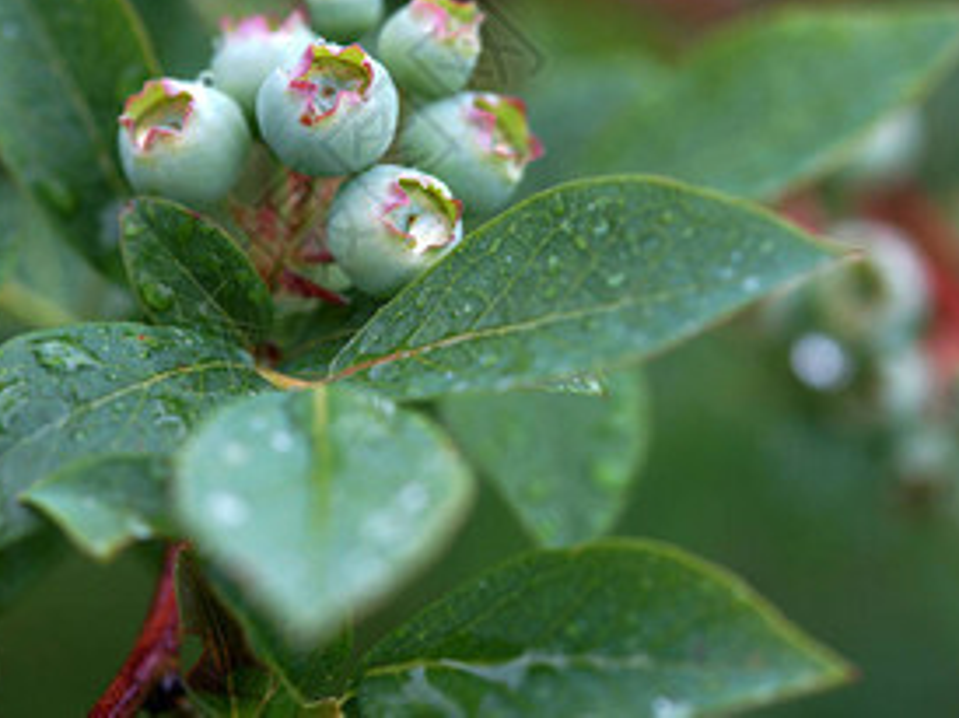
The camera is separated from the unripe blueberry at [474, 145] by 17 centimeters.
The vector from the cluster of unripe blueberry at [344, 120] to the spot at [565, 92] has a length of 8 centimeters.
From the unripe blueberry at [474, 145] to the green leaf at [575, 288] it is 2 centimeters.
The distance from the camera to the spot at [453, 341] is 16 centimeters.
